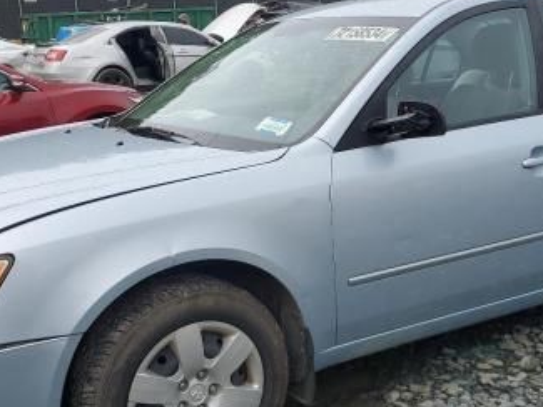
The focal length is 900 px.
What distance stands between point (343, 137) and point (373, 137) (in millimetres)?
120

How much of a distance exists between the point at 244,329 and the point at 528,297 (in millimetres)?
1454

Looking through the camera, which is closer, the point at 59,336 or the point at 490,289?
the point at 59,336

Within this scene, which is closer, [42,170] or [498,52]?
[42,170]

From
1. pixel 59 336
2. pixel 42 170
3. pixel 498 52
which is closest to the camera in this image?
pixel 59 336

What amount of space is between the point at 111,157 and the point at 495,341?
197cm

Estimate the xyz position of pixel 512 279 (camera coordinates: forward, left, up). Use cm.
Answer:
(372, -100, -32)

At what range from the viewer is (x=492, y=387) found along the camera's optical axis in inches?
144

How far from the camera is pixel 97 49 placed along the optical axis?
13.9 meters

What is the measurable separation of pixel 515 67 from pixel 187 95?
1420 mm

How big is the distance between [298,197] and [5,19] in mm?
29973

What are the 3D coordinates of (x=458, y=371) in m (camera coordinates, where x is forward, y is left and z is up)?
(3.83, -0.80, -0.72)

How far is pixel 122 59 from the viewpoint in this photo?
46.1 feet

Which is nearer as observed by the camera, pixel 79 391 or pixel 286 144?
pixel 79 391

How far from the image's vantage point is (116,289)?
2.76 meters

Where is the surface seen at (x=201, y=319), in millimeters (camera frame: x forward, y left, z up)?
(2908, 226, -375)

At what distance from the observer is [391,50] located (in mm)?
3494

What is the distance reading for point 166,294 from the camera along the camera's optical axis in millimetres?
2868

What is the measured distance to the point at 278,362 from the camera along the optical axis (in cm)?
309

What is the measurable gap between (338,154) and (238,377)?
34.3 inches

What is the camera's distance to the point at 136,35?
47.5 ft

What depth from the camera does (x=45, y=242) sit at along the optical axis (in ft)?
8.85

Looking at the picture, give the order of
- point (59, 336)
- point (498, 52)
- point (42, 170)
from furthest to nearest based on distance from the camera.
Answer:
point (498, 52)
point (42, 170)
point (59, 336)
